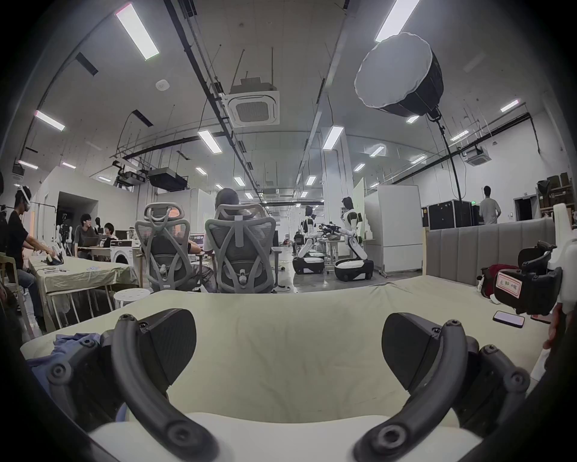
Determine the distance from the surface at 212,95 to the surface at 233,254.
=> About 3.29 metres apart.
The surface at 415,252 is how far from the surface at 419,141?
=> Looks like 6.44 metres.
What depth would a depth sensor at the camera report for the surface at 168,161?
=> 5.80 metres, roughly.
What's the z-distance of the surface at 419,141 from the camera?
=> It's 5.67 metres away.
